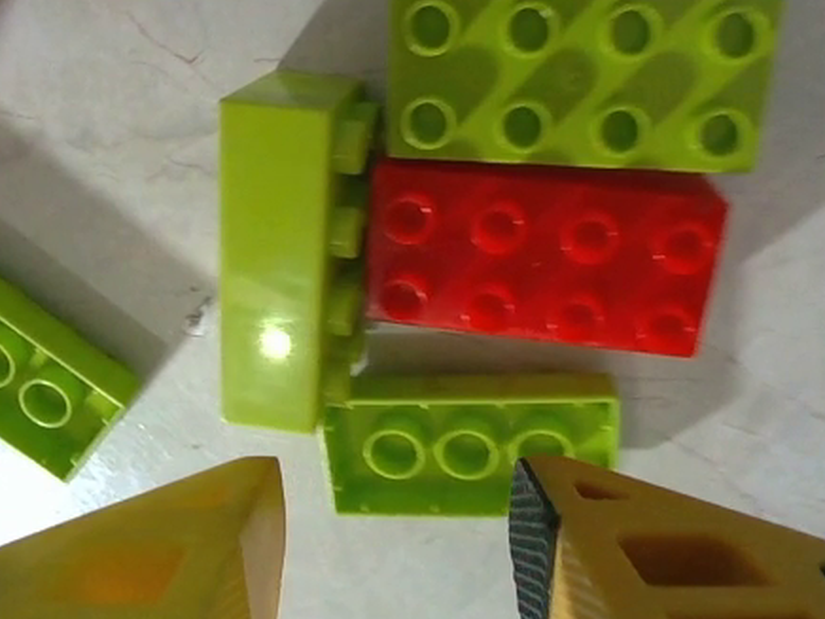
(1) Does the right side of the frame lie nearer to the lime eight-stud brick at (585, 70) than the left side does?
Solution: Yes.
(2) If the red eight-stud brick at (547, 256) gets towed away from the middle of the image, which side goes last, left or right?
Solution: Left.
